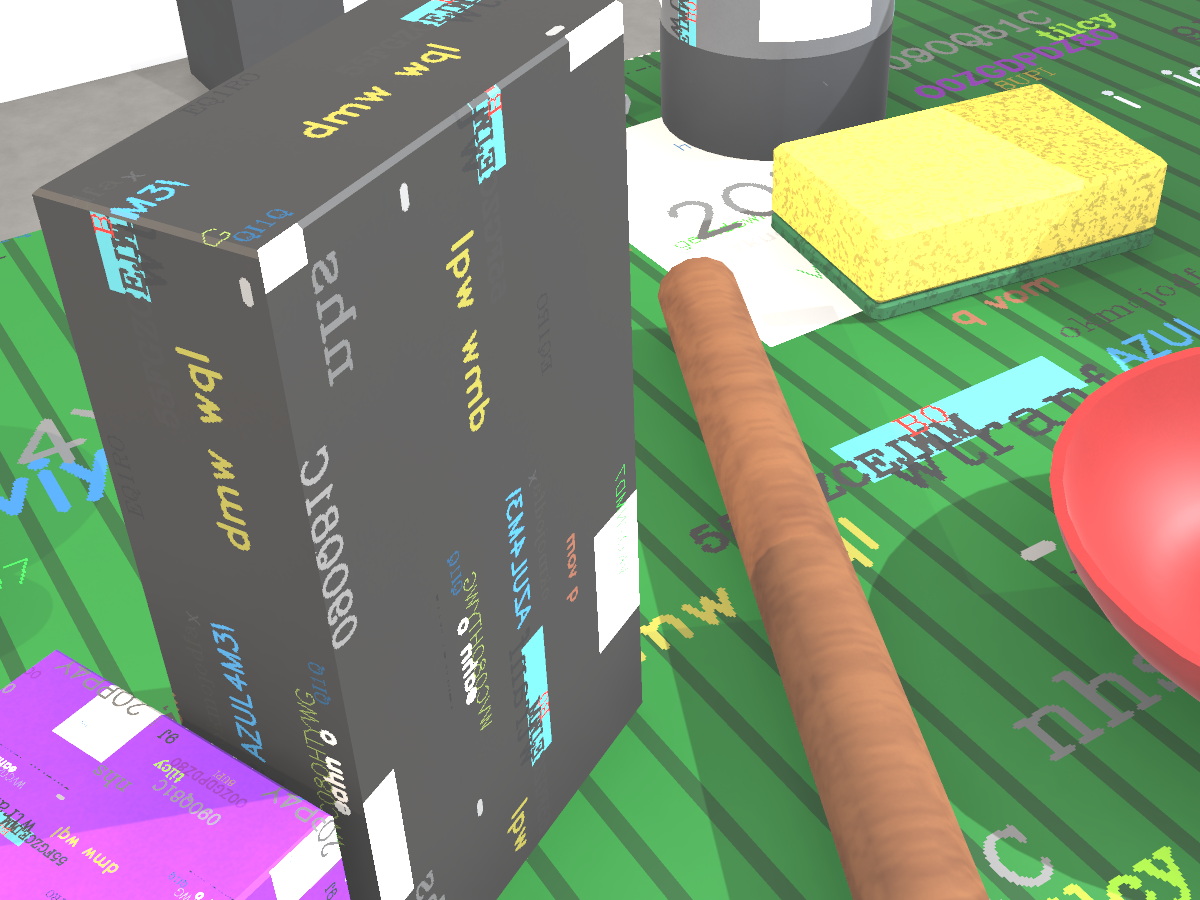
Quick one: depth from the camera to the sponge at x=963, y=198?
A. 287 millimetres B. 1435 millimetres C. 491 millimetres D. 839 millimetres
C
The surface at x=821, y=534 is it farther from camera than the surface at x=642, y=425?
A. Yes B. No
B
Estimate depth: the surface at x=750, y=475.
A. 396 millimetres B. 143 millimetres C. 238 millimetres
A
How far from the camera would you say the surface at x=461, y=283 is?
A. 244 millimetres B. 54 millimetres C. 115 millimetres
A
